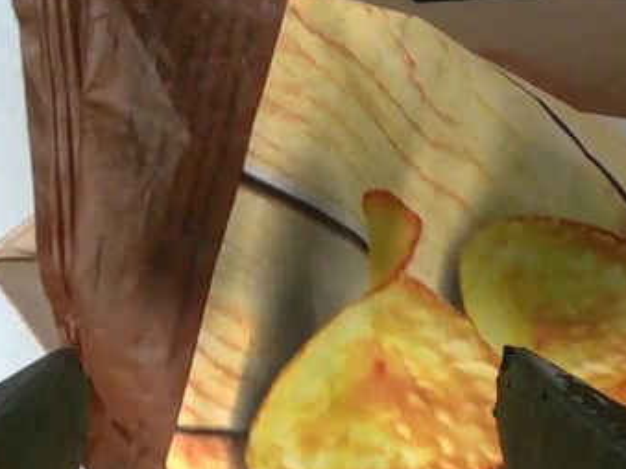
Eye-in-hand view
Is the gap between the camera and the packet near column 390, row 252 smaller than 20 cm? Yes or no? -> yes
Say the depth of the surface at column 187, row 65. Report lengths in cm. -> 14.4 cm
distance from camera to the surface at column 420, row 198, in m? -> 0.159 m
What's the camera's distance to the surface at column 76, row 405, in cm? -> 13.8 cm
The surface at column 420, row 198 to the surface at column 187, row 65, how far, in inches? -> 2.0 in
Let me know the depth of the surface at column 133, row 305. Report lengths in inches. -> 6.5 in
